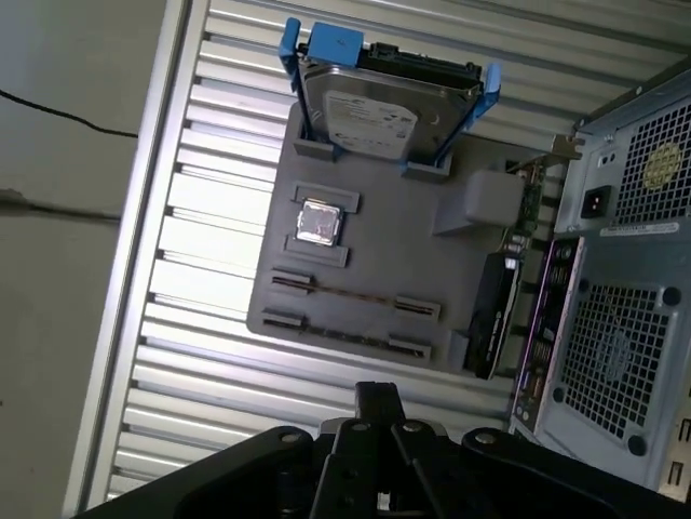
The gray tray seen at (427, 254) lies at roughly 371 millimeters from the camera.
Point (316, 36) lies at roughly 218 millimeters from the camera.
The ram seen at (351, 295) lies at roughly 370 millimeters from the camera.
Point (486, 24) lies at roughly 376 millimeters from the camera.
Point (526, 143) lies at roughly 378 millimeters from the camera.
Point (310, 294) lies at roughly 371 millimeters from the camera.
